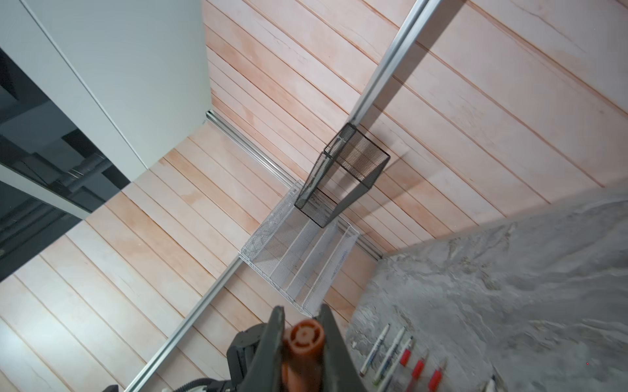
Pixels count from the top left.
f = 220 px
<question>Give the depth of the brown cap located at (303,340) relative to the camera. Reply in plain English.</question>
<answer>Measured from the camera, the brown cap located at (303,340) is 7.1cm away.</answer>
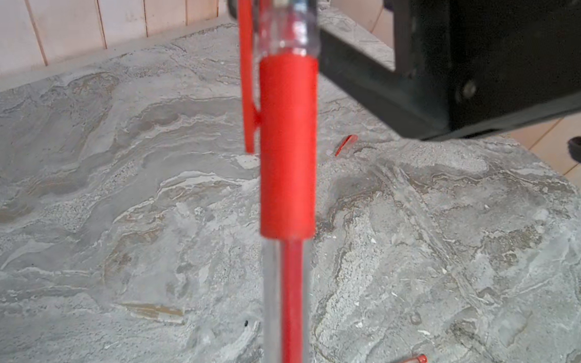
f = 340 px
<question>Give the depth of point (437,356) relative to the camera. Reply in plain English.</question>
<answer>Measured from the camera, point (437,356) is 31.4cm away.</answer>
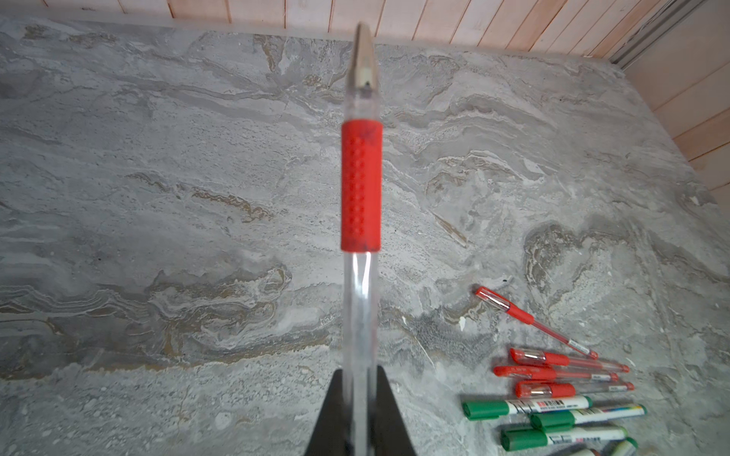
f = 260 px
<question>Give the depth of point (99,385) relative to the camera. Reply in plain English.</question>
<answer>Measured from the camera, point (99,385) is 16.9cm away.</answer>
